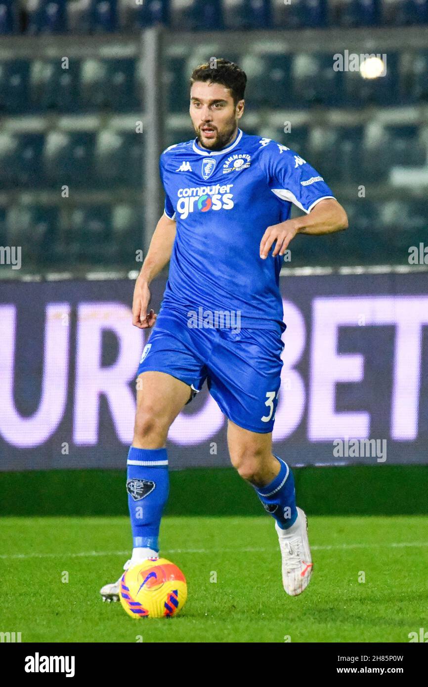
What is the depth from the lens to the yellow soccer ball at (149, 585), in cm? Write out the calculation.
Edges: (119, 589), (187, 589)
Physical span across the view ≈ 24.6 cm
Span in the image = 187 − 119 = 68 px
Focal length ≈ 1260 px
Depth = focal length × physical span ÷ span in the image = 1260 × 24.6 ÷ 68 = 455.8 cm
